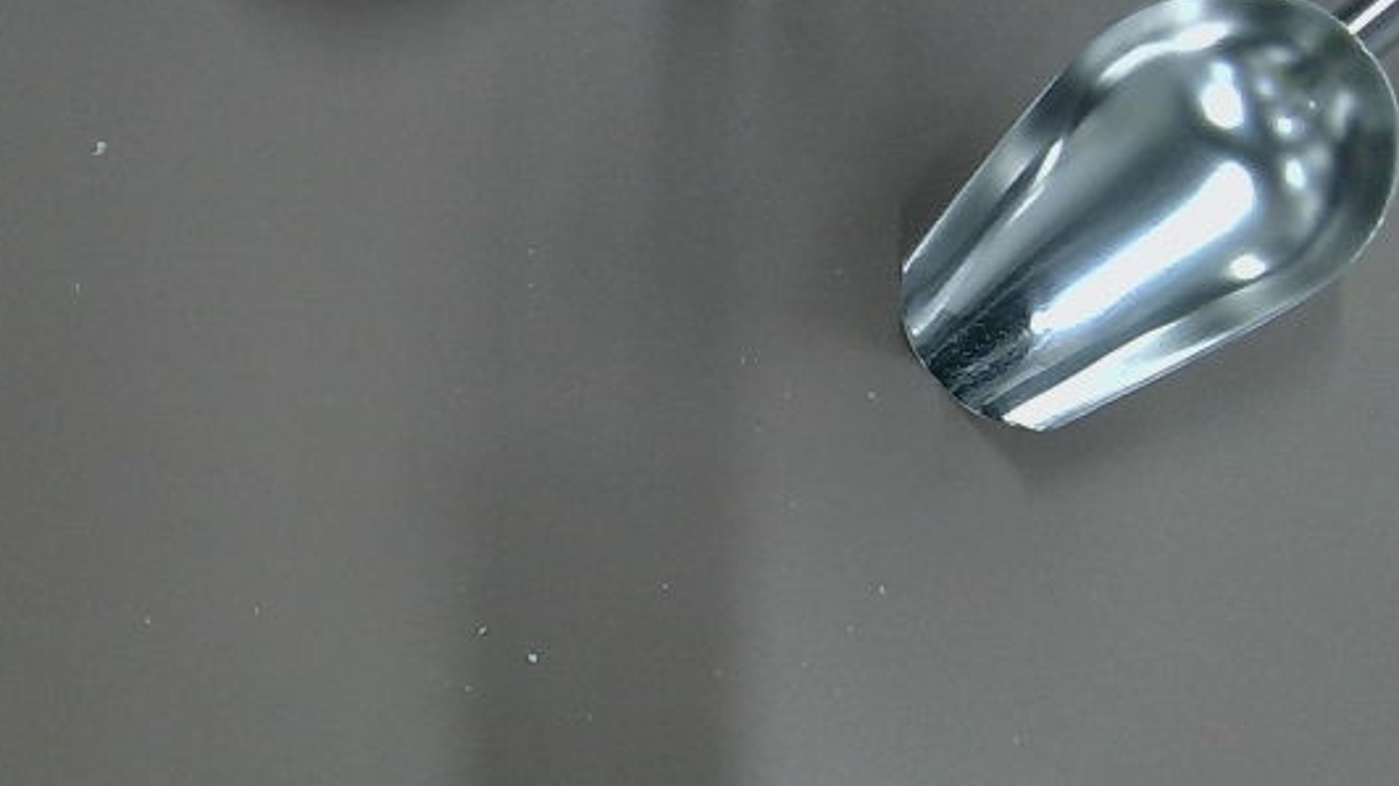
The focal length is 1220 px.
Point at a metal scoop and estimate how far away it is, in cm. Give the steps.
Position in the image: (1200, 172)
Edges: (1123, 21), (1277, 315)
Size in pixels = sqrt((1277 - 1123)**2 + (315 - 21)**2) = 332 px
Real size ~ 9.8 cm
Depth = focal length * real size / size in pixels = 1220 * 9.8 / 332 = 36.0 cm
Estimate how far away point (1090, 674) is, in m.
0.380
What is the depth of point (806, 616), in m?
0.396
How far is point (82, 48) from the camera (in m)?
0.456
